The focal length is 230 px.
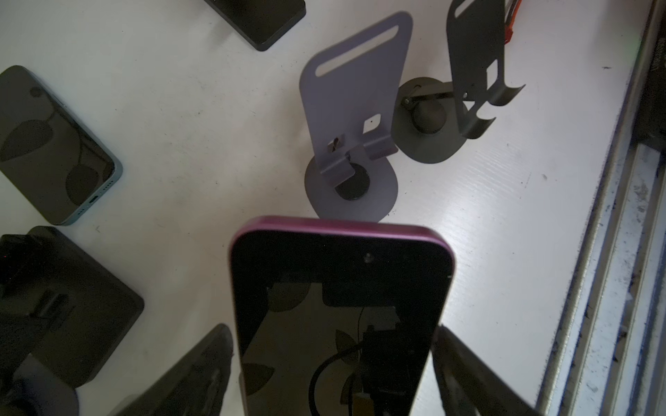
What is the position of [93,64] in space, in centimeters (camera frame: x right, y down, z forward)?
(-23.8, -13.2, 23.1)

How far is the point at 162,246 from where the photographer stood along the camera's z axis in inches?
7.93

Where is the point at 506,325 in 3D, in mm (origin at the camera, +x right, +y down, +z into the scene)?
(149, 95, 197)

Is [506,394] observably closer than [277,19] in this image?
Yes

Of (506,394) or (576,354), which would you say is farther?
(576,354)

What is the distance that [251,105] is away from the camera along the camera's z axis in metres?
0.227

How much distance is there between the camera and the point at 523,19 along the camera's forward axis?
0.830ft

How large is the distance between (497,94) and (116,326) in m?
0.343

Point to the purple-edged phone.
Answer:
[338,288]

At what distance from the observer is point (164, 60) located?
0.234 metres

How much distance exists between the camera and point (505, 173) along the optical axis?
221 millimetres

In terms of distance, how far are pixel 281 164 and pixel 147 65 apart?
0.169 m

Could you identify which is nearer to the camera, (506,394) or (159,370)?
(506,394)

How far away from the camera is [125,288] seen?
190 millimetres

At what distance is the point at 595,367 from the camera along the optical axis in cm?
19.0

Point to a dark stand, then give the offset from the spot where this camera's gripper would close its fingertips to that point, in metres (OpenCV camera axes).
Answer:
[469, 65], offset (0.089, -0.137, 0.056)

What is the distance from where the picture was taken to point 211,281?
7.77 inches

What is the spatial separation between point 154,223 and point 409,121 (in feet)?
0.821

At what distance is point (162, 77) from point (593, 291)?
1.450ft

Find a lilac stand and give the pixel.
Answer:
(355,107)
